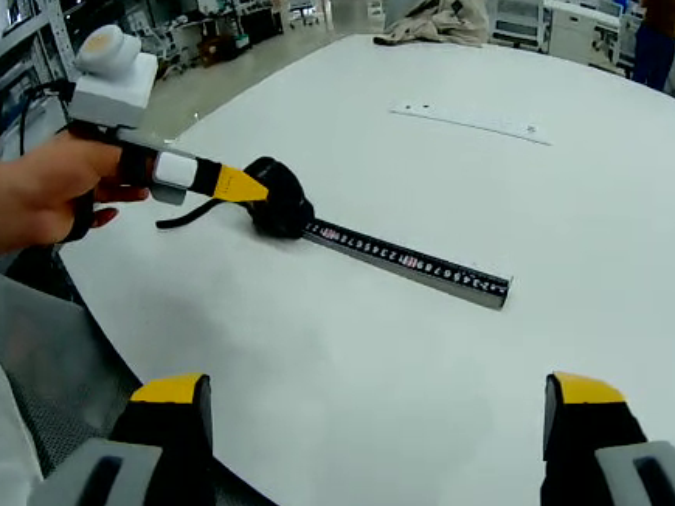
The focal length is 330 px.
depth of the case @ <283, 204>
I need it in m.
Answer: 0.358
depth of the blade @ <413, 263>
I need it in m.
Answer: 0.326
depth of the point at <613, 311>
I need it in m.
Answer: 0.247
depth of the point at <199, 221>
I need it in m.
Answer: 0.449
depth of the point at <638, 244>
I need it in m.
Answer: 0.284
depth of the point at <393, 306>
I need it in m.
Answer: 0.311
